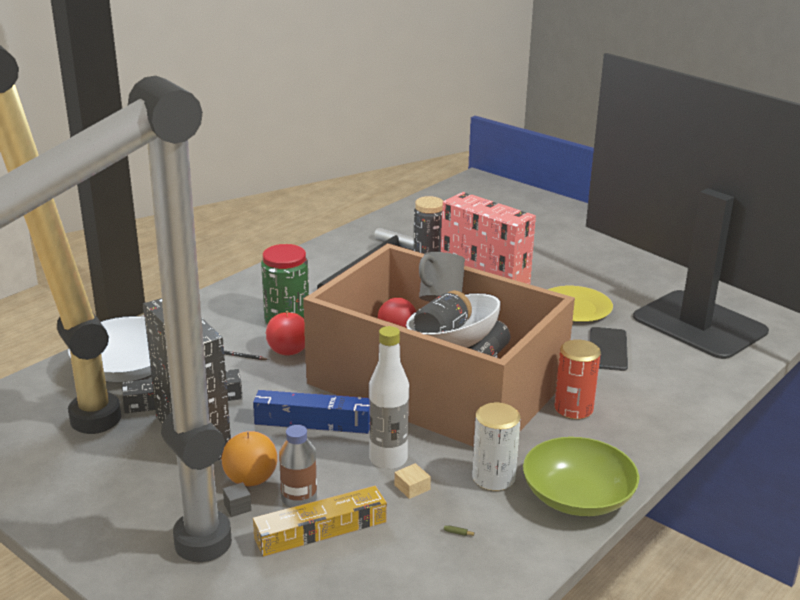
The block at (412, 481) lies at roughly 1.57 m from the camera.
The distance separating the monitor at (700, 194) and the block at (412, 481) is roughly 0.78 m.
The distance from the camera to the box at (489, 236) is 2.02 m.
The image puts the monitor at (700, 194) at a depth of 1.92 m.
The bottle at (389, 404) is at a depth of 1.58 m.
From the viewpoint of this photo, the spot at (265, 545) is 1.45 m away.
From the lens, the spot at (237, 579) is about 1.42 m away.
